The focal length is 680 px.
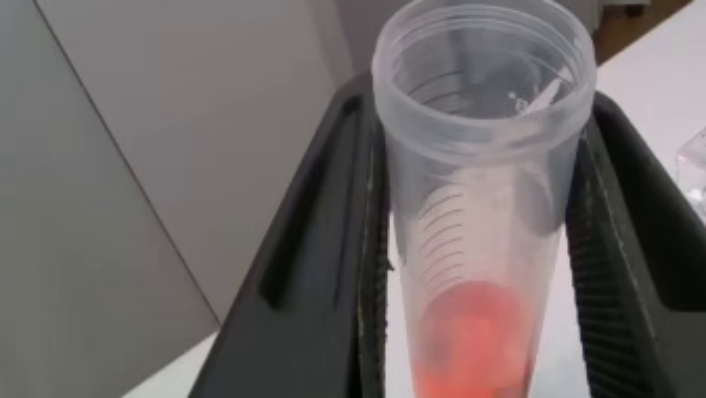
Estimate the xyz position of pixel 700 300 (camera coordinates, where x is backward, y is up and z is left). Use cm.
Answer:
(-8.0, -1.2, -4.2)

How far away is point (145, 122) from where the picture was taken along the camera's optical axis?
3.621ft

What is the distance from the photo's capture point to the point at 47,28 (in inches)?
39.72

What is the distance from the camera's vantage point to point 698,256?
0.272 ft

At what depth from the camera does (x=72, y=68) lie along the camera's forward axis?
3.453ft

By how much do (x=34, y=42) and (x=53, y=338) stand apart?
53.4 centimetres

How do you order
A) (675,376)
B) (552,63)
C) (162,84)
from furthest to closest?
(162,84) > (552,63) > (675,376)

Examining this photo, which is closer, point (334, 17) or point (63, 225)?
point (334, 17)

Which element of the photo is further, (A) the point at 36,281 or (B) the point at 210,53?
(A) the point at 36,281

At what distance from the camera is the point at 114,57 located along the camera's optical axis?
102.9cm

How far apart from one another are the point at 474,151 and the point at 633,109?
0.494 m

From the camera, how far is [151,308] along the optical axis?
1336mm

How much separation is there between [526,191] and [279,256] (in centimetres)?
4.0

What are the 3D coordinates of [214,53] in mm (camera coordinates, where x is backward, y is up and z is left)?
(-993, 214, 201)

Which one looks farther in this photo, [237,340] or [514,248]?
[514,248]

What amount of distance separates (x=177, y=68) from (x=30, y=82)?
8.59 inches

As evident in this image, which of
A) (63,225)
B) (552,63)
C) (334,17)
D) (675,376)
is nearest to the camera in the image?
(675,376)

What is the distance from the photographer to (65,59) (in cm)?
104.1

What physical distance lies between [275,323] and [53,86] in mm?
1085

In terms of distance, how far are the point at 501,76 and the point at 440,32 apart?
14mm

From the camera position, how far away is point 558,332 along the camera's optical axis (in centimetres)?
40.0

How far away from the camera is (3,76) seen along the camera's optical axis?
100.9 centimetres

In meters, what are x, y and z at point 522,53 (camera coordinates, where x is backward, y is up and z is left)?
(-0.114, 0.025, -0.029)
